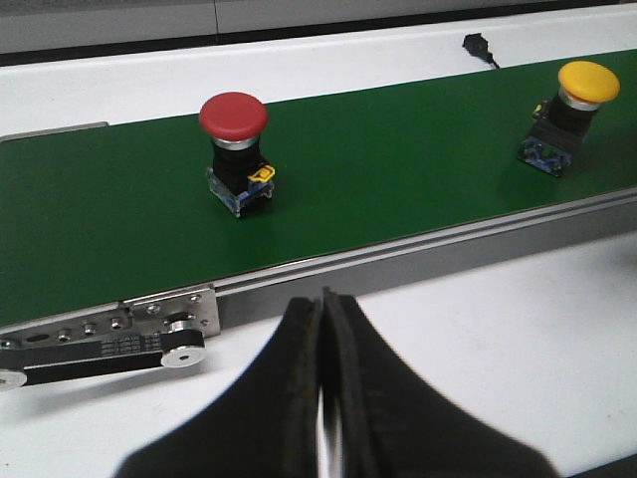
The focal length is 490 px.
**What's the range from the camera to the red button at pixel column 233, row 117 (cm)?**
Roughly 26.9 cm from the viewpoint.

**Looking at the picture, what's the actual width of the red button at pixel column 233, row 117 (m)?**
0.037 m wide.

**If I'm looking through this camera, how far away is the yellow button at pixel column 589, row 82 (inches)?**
Its depth is about 12.4 in.

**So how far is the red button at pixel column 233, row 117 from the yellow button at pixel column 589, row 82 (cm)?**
22.7 cm

